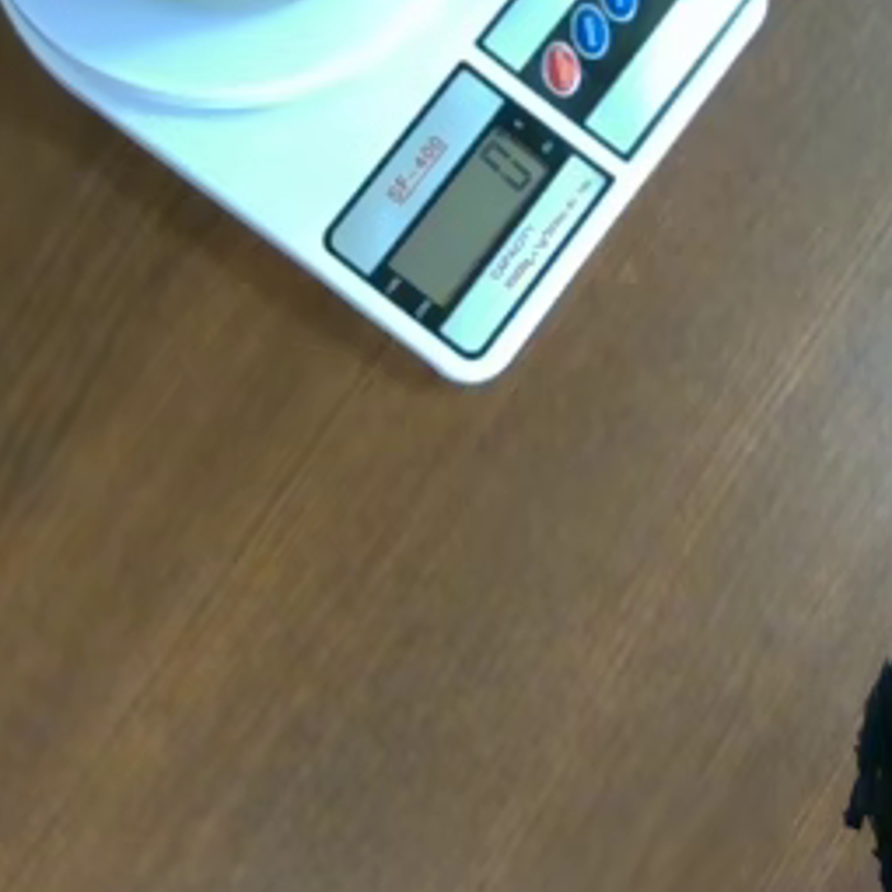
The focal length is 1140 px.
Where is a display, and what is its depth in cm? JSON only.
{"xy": [477, 208], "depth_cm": 32.2}
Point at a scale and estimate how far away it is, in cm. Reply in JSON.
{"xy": [425, 120], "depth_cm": 32.4}
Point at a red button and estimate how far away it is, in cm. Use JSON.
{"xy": [564, 68], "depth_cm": 32.9}
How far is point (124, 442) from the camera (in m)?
0.33
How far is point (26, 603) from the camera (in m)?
0.32
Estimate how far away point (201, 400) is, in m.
0.33
